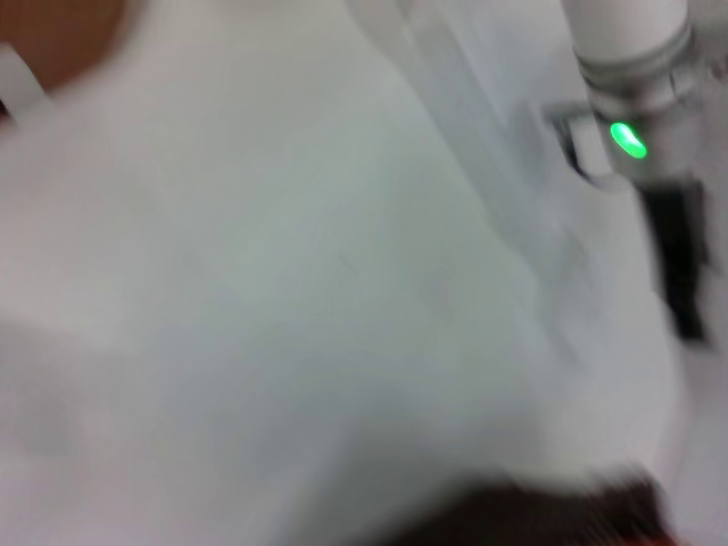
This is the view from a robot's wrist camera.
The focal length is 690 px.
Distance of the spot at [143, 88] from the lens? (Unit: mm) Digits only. 261
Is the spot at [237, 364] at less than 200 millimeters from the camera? Nope.
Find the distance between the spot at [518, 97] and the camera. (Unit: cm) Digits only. 46.9
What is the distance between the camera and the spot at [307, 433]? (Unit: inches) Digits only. 12.8
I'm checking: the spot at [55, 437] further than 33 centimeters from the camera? Nope.
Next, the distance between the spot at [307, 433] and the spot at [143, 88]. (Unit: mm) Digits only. 168
